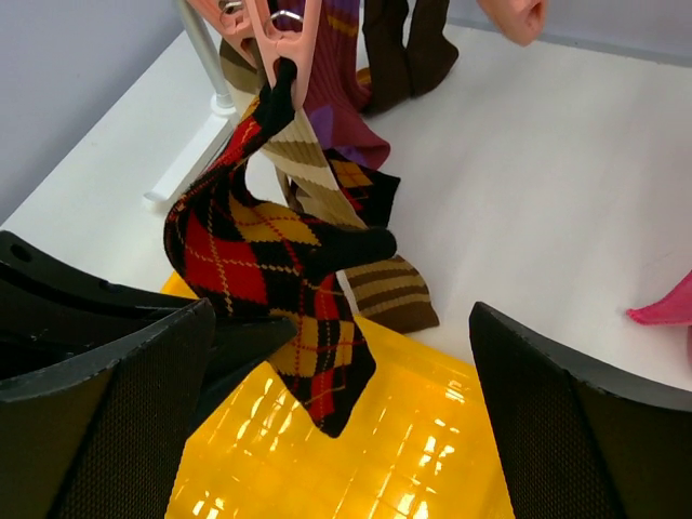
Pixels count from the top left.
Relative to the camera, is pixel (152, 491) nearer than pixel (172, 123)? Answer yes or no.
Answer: yes
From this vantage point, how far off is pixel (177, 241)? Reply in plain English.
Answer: I'd say 7.2 inches.
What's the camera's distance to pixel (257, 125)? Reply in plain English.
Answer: About 6.9 inches from the camera.
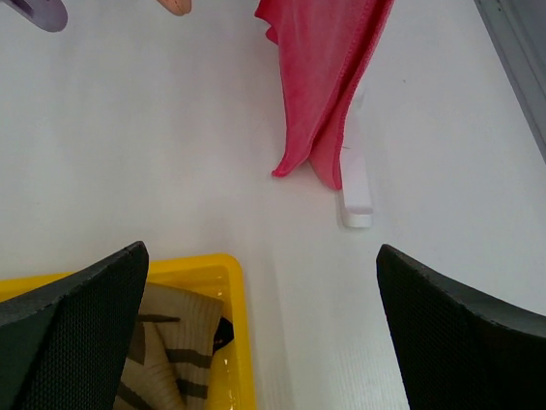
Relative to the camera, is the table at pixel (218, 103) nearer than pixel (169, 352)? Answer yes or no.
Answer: no
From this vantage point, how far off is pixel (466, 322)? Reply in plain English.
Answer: I'd say 3.3 inches.
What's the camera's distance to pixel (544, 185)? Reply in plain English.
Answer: About 17.3 inches from the camera.
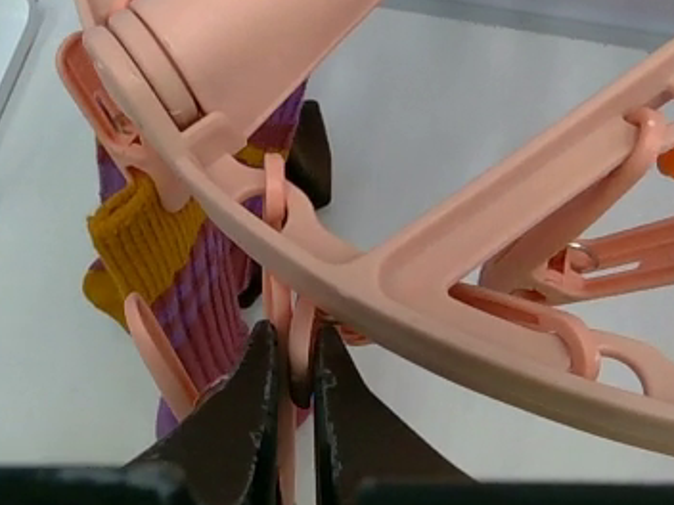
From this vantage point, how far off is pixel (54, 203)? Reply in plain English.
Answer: I'd say 19.6 inches.
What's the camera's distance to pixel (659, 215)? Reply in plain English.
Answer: About 20.0 inches from the camera.
